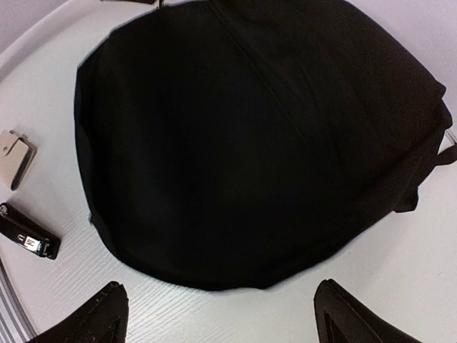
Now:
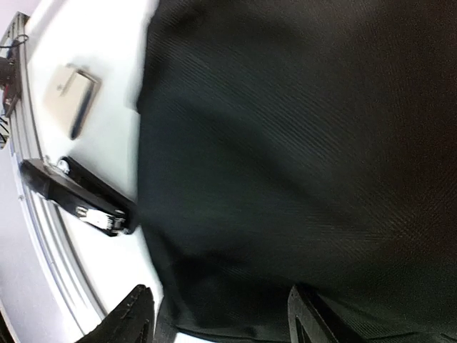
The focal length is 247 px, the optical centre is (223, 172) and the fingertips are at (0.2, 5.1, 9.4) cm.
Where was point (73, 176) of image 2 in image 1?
[11, 218]
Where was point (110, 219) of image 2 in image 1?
[41, 243]
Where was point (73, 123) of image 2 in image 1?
[14, 178]
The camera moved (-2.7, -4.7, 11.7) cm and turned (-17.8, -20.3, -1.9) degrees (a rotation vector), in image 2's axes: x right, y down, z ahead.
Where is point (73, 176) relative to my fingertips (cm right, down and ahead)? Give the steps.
Same point in image 1: (11, 218)
Lens distortion: too large to triangulate
Depth by eye ≈ 25.7 cm
Right of the camera ≈ -17.8 cm
Down from the camera ≈ 0.6 cm
Offset = (right, down, depth) − fingertips = (-17.8, 0.6, 25.7) − (0.2, 5.1, 9.4) = (-18.0, -4.5, 16.3) cm
Is that point where the fingertips would close? no
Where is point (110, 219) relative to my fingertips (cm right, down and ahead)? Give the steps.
Same point in image 1: (41, 243)
Lens distortion: too large to triangulate
Depth by eye ≈ 20.2 cm
Right of the camera ≈ -10.1 cm
Down from the camera ≈ 4.2 cm
Offset = (right, down, depth) − fingertips = (-10.1, 4.2, 20.2) − (0.2, 5.1, 9.4) = (-10.3, -0.9, 10.8) cm
Is that point where the fingertips would close? no
